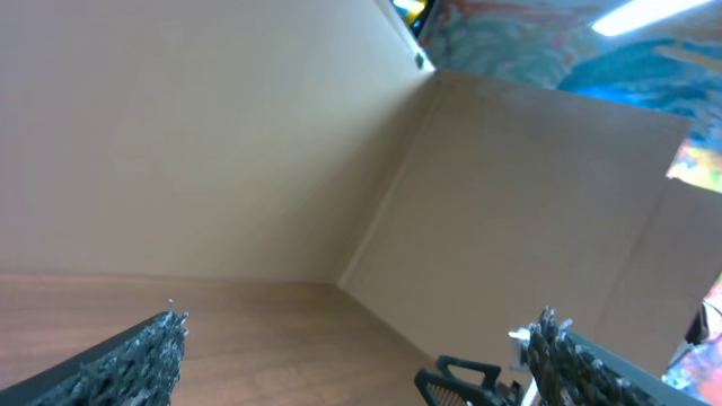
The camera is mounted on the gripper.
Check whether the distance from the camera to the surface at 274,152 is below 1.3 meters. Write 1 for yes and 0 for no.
1

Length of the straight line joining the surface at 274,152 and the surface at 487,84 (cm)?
Close to 65.6 centimeters.

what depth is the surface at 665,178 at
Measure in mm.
I'd say 797 millimeters.

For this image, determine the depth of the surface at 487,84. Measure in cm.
105.3 centimeters or so.

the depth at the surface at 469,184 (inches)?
40.6 inches, roughly.

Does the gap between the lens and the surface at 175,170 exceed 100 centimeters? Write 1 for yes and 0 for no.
0

